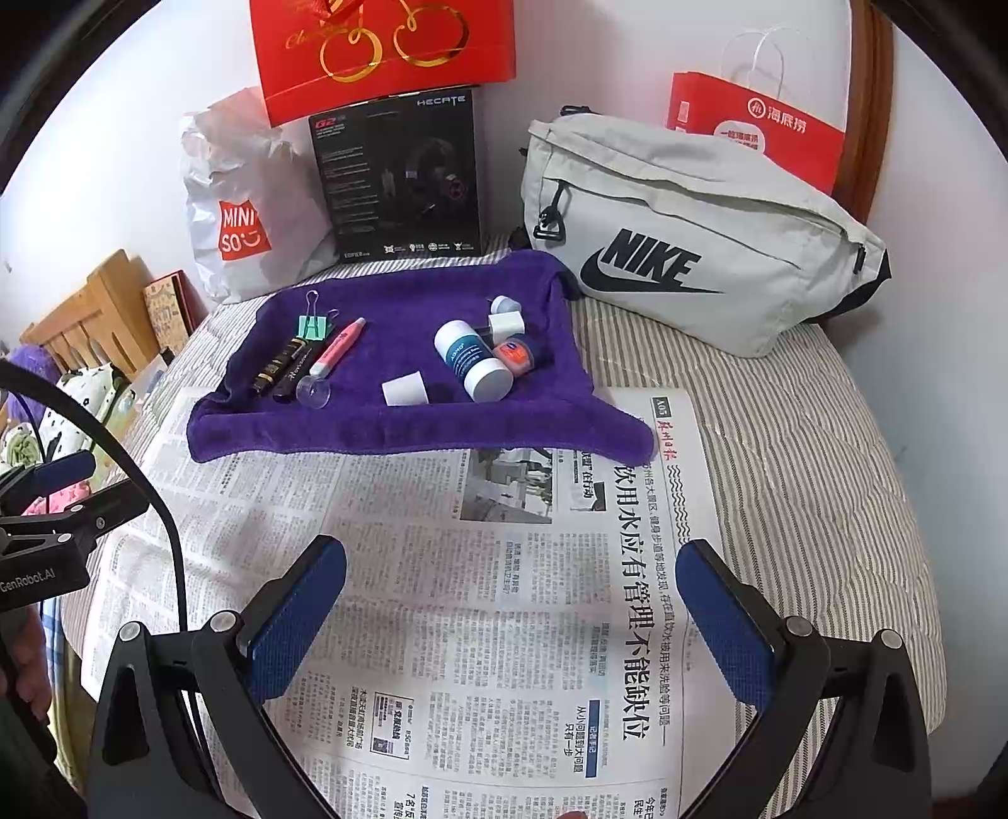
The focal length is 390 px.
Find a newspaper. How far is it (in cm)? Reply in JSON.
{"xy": [440, 598], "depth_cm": 21.3}
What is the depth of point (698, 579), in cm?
9.2
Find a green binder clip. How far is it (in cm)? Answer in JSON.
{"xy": [312, 326], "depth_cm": 36.6}
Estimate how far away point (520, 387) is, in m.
0.314
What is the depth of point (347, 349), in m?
0.354
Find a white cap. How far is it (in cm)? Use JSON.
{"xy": [404, 389], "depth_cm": 28.3}
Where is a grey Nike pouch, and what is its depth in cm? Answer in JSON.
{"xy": [681, 232], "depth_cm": 30.1}
